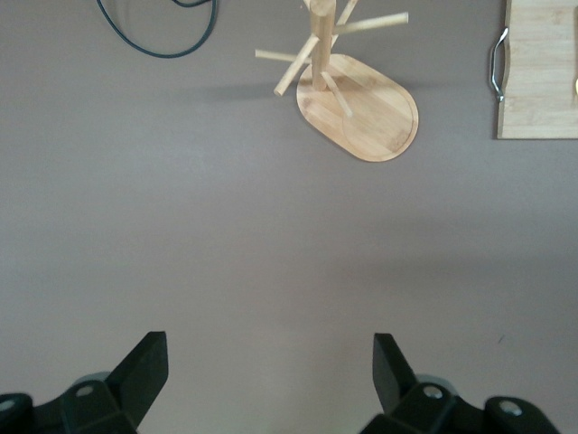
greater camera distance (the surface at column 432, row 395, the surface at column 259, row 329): surface at column 259, row 329
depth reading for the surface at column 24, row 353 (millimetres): 699
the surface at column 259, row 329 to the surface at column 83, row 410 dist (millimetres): 586
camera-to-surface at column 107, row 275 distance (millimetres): 670
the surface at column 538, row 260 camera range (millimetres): 618
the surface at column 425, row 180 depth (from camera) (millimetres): 614
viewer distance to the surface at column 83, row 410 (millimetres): 98
